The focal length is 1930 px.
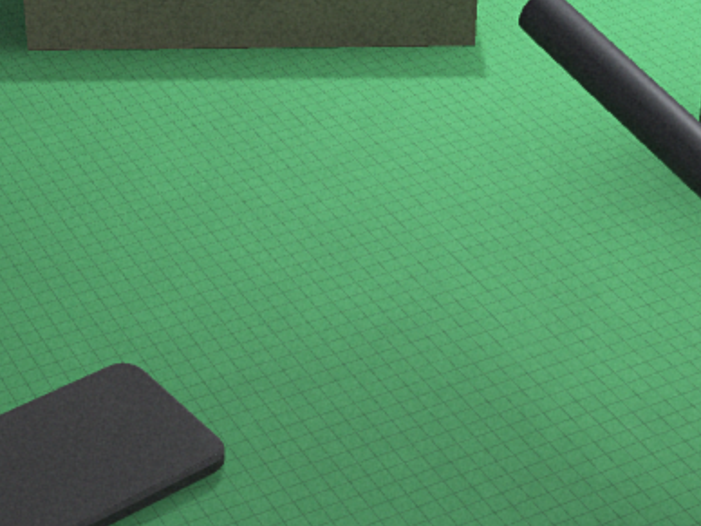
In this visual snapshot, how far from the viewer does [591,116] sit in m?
1.009

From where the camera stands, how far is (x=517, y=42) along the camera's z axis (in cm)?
107.3

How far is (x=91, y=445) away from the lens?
778 millimetres

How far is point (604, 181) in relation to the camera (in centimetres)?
95.8

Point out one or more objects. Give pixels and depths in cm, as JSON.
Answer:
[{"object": "phone", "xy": [0, 496], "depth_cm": 75.3}]

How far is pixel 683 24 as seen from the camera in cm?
109.3

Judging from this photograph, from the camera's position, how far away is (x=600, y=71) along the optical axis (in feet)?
2.562

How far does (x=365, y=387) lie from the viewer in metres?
0.824

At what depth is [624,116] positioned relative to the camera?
773mm
